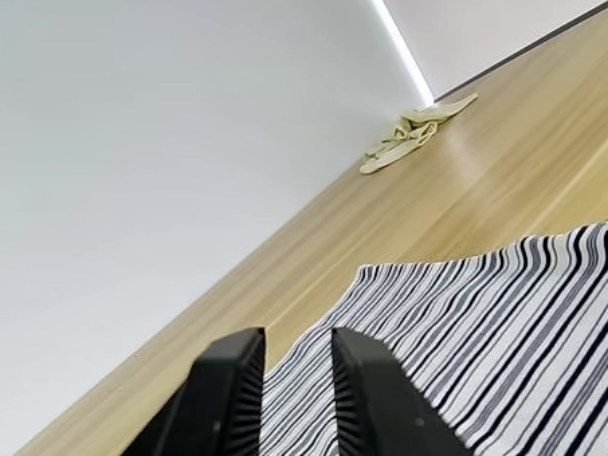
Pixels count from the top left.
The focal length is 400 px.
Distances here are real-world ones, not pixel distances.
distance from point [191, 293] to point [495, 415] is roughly 685 millimetres
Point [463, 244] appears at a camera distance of 378 millimetres.
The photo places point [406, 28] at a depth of 1090 millimetres.
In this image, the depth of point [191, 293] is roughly 800 millimetres.
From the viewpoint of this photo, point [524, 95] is 679 millimetres away.
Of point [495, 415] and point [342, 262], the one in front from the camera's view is point [495, 415].
